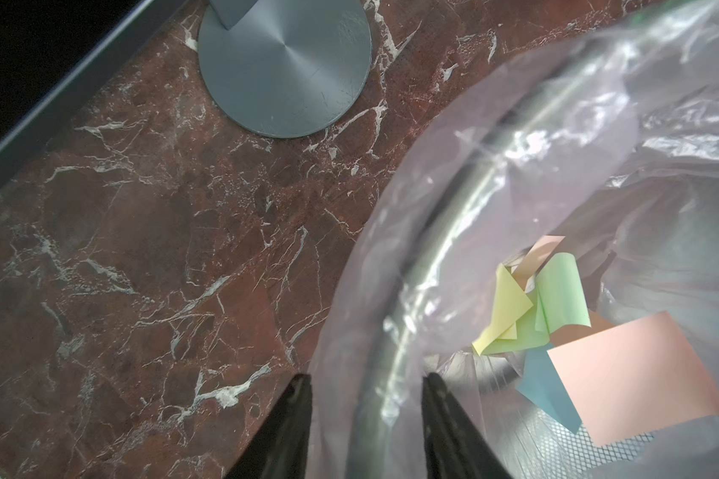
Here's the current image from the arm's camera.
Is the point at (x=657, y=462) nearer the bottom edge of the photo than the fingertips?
Yes

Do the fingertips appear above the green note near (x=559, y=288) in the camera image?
No

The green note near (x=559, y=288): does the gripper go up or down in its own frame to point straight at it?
Down

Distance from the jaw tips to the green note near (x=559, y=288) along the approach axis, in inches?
4.4 in

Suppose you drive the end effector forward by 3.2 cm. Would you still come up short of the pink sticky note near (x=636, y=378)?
Yes

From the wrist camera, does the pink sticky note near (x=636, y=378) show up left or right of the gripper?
Right

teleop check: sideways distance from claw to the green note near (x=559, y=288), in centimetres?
14.9 cm to the right

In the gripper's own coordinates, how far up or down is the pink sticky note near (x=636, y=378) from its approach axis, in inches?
2.7 in down

